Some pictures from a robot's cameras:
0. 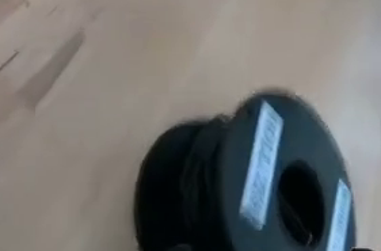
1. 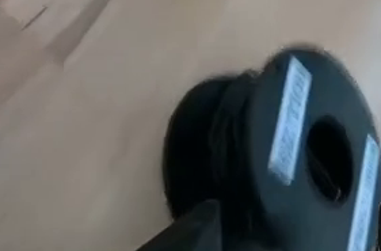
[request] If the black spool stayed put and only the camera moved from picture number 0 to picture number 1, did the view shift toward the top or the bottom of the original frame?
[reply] the bottom
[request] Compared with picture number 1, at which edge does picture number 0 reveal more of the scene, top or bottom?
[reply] top
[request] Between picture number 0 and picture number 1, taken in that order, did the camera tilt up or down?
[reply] down
